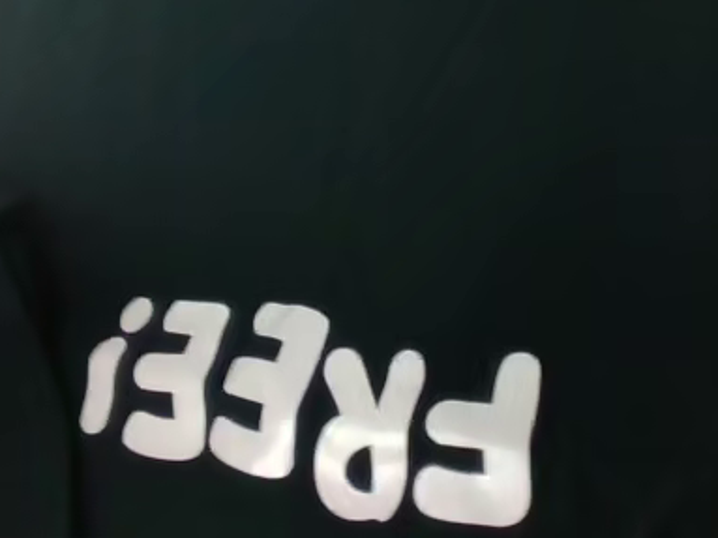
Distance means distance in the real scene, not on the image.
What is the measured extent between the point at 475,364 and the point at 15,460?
18.3cm

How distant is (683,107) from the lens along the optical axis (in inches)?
12.23

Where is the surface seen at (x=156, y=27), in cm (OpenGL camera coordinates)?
(-8.1, 9.6, -44.9)

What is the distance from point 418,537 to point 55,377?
0.540 ft

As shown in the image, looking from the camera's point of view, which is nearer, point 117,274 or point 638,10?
point 638,10

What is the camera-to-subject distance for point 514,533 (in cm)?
29.9

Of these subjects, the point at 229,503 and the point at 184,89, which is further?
the point at 184,89

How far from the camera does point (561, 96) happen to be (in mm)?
334

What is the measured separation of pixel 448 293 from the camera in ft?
1.093

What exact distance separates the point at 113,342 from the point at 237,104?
0.096 meters

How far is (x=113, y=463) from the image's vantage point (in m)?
0.386

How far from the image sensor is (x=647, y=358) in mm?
293

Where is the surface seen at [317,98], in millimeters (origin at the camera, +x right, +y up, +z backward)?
(-14, 59, -388)

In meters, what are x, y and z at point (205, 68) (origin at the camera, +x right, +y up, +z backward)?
(-0.058, 0.076, -0.425)

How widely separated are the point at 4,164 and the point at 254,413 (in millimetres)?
185

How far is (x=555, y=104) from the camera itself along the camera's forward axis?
33.4cm

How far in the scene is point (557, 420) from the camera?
301 mm

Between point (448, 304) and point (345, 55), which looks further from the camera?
point (345, 55)

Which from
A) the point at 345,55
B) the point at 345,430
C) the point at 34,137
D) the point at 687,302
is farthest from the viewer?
the point at 34,137

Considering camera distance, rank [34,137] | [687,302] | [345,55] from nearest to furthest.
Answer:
[687,302] < [345,55] < [34,137]

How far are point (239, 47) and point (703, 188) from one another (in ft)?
0.625

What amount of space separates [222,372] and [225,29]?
137 millimetres

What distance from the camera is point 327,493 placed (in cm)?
33.5
